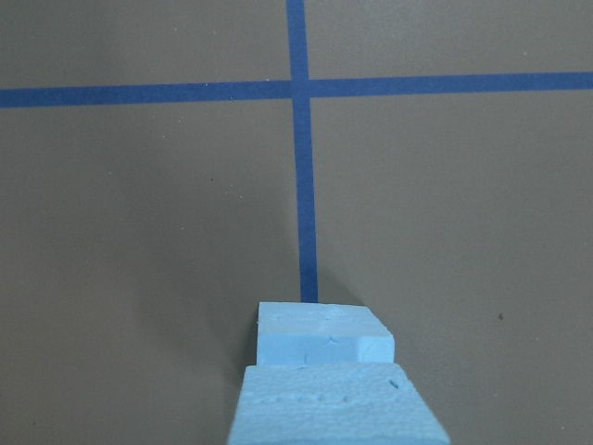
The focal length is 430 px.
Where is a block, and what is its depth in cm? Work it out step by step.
Position in the image: (297, 333)
Endpoints: (258, 333), (390, 333)
Apparent span = 390 - 258 = 132 px
Actual span ≈ 5.6 cm
Depth = focal length · actual span / apparent span = 430 · 5.6 / 132 = 18.2 cm
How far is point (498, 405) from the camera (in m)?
0.255
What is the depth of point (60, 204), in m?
0.234
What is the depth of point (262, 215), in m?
0.241
